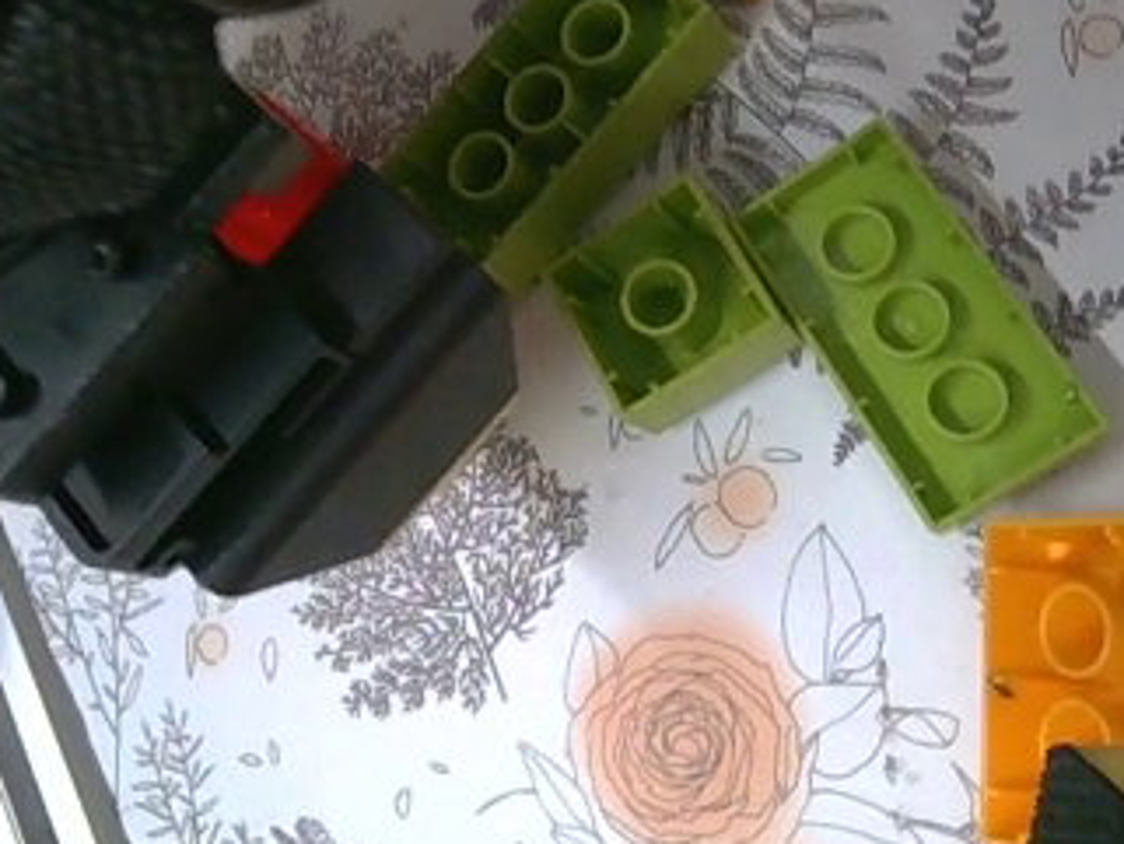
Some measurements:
If the green lego at (968, 397) rolls and bumps the green brick at (670, 309), does the green brick at (670, 309) get pushed left or right as the camera sees it?
Answer: left
To switch this shot from landscape to portrait, suppose you rotate it a quarter turn to the left, counterclockwise. Would the green brick at (670, 309) then sit above or below the green lego at (968, 397)?
Answer: below
